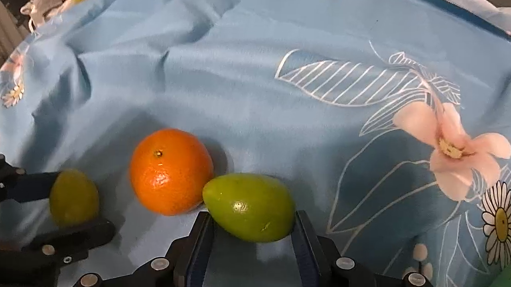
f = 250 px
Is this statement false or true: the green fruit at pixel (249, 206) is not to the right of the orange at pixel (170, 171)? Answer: False
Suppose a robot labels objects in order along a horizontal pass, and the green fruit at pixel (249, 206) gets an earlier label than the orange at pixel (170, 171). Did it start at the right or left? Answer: Right
